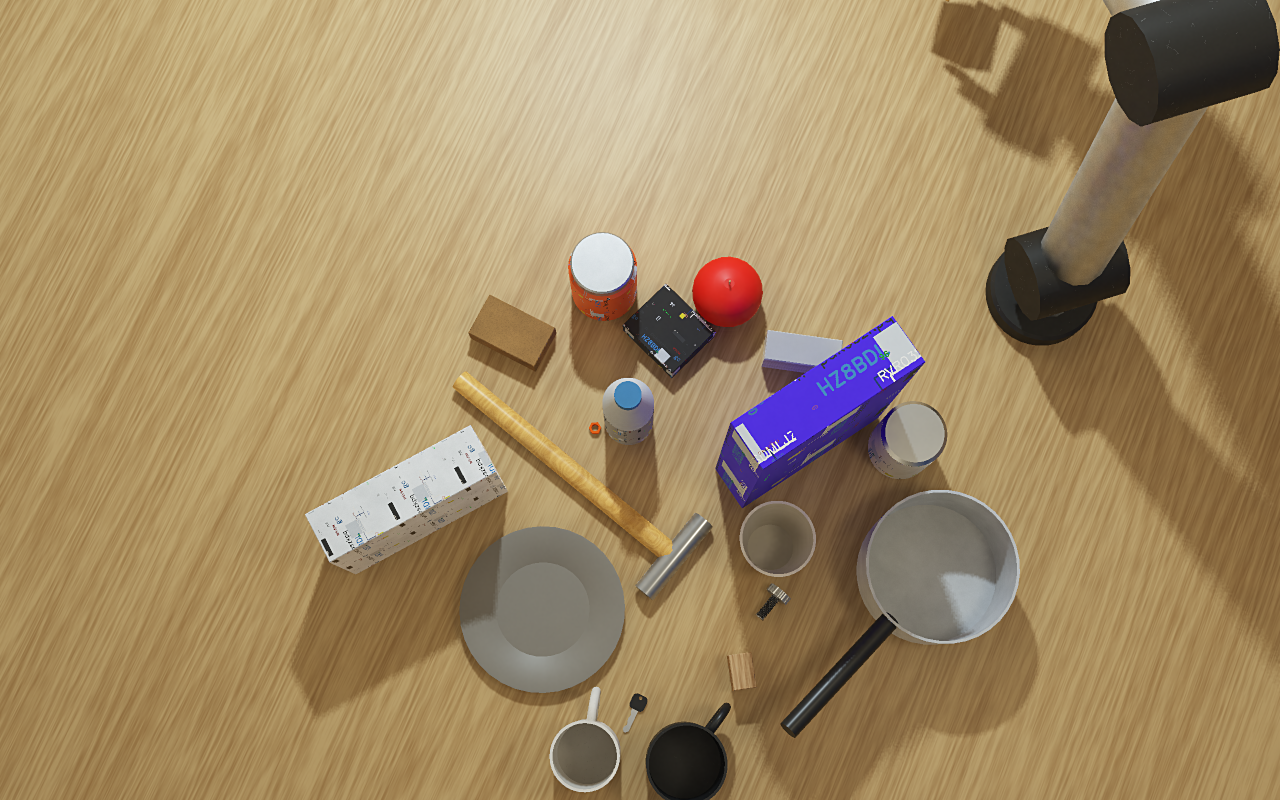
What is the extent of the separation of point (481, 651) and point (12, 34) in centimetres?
96.7

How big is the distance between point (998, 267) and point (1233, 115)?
37.0cm

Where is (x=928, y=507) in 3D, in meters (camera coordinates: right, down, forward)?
(0.338, 0.126, 1.822)

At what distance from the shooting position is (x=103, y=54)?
1.93 m

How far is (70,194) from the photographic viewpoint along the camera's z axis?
1898mm

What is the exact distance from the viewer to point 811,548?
1.72 metres

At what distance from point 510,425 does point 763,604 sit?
360 mm

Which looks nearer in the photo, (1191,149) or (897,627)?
(897,627)

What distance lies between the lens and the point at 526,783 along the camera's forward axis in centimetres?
176.6

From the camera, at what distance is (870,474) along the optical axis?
6.015ft

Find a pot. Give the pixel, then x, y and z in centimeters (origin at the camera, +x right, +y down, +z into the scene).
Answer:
(925, 582), at (33.1, 21.2, 180.5)

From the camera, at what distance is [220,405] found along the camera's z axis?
184.8cm

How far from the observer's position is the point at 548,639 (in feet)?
5.88

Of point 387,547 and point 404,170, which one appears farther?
point 404,170

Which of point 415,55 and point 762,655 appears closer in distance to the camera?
point 762,655

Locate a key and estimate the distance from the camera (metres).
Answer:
(635, 709), 1.779 metres

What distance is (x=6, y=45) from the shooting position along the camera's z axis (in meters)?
1.93

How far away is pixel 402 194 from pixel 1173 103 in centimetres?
95.5

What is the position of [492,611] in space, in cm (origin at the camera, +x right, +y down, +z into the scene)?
(-17.0, 24.4, 179.7)
